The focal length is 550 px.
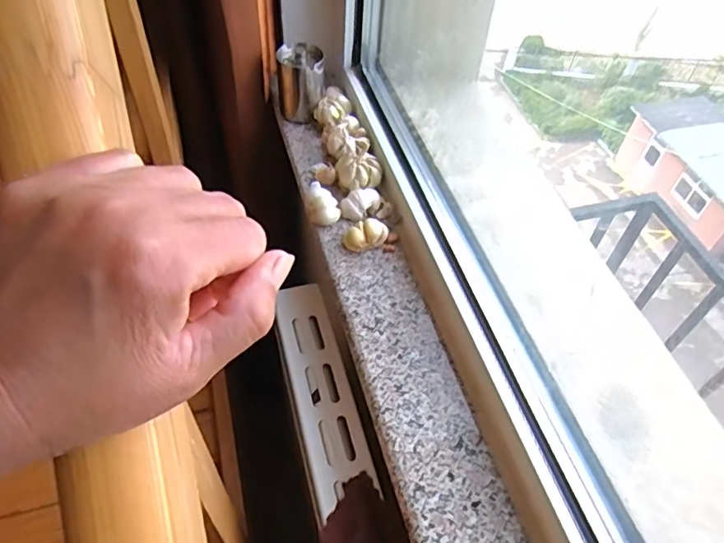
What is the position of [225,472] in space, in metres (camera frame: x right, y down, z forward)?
(-0.179, 0.265, 0.722)

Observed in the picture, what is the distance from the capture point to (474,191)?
2.200 ft

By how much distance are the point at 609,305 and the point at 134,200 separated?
1.825ft

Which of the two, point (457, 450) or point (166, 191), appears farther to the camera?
point (457, 450)

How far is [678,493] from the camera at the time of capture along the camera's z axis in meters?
0.484

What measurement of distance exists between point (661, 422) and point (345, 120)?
1.564 ft

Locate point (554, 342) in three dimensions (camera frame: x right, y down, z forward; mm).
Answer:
(195, 72, 555)

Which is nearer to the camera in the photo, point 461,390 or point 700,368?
point 461,390

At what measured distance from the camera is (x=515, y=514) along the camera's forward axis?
0.444m

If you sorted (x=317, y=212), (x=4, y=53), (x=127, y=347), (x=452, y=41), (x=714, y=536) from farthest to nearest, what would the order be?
(x=452, y=41) > (x=317, y=212) > (x=714, y=536) > (x=4, y=53) > (x=127, y=347)

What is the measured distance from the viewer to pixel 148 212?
182 millimetres

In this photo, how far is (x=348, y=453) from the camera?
553mm

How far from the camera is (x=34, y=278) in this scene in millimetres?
171

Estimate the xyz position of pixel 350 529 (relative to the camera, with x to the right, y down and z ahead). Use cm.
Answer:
(-1.0, 23.4, 49.8)

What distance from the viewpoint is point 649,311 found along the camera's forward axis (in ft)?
4.353

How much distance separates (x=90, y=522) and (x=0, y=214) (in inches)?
4.50

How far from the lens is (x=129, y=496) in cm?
20.4

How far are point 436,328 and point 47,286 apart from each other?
0.422m

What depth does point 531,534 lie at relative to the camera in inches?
17.23

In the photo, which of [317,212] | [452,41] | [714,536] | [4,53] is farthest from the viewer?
[452,41]

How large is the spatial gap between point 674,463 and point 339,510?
311 millimetres

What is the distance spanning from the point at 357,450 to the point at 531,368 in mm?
194

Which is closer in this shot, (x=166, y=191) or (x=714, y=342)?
(x=166, y=191)
